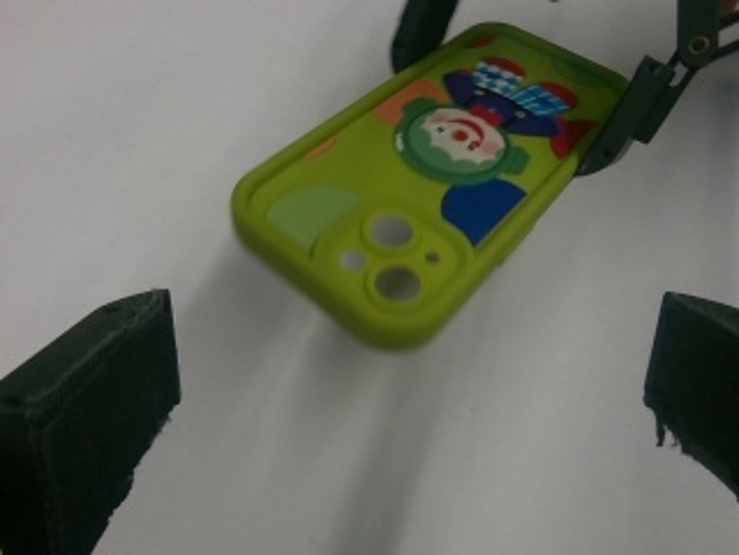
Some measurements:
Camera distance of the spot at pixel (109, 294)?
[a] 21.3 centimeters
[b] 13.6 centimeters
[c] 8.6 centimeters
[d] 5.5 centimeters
a
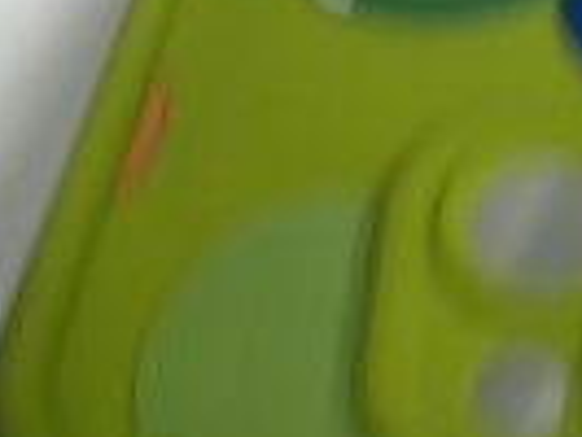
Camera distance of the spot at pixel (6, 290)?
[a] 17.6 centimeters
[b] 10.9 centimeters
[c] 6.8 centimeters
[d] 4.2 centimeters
a
